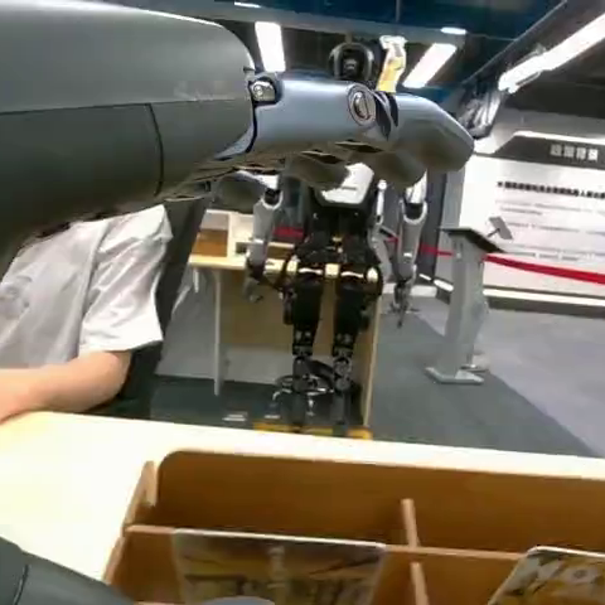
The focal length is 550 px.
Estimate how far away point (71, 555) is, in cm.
37.0
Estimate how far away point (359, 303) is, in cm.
223.3
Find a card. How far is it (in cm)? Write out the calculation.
Location: (290, 570)
Edges: (177, 567), (380, 567)
Span in the image = 380 - 177 = 203 px
True span ≈ 5.6 cm
Depth = focal length · true span / span in the image = 550 · 5.6 / 203 = 15.2 cm
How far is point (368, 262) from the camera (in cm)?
217.1
